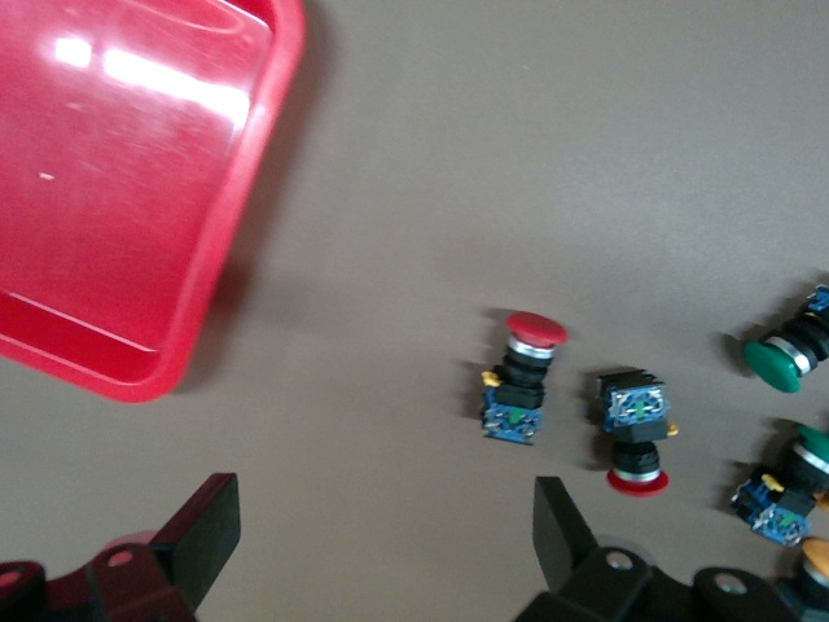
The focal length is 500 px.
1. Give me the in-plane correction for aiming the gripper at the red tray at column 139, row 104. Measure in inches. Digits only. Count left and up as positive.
[6.0, 6.8]
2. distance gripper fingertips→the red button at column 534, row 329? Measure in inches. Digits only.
6.6
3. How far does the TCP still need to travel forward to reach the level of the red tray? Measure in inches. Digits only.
5.5
